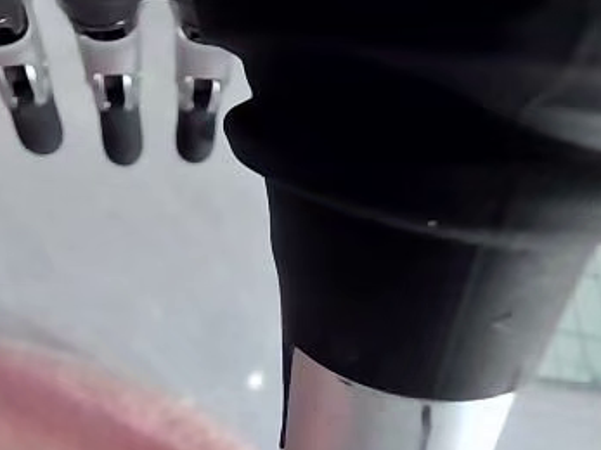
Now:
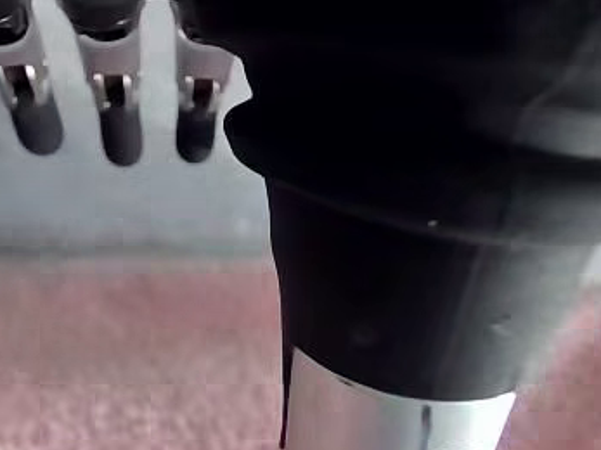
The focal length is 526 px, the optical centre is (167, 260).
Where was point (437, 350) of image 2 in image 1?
on the gripper
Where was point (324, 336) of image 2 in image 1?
on the gripper
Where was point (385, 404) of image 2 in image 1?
on the gripper
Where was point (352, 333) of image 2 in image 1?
on the gripper
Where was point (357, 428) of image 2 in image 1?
on the gripper
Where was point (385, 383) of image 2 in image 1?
on the gripper
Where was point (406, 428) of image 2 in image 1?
on the gripper
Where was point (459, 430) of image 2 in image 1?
on the gripper
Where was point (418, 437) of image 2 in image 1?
on the gripper
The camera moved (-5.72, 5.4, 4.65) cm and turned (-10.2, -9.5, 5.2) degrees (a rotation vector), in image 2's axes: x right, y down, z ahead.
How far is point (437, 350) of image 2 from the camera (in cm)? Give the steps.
Same point in image 1: it moves with the camera, so can't triangulate
Depth ~ 6.7 cm
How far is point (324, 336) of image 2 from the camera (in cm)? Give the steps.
Same point in image 1: it moves with the camera, so can't triangulate
Depth ~ 7.3 cm
